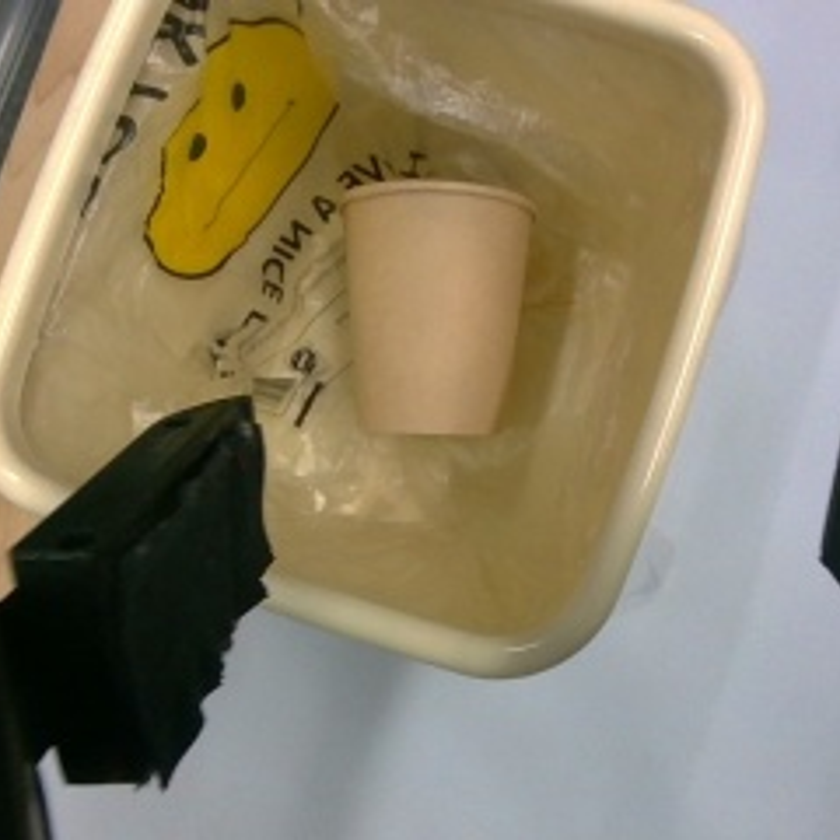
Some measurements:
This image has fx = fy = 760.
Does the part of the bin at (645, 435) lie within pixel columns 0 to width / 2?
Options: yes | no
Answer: no
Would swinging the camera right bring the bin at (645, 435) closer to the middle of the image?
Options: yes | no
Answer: yes
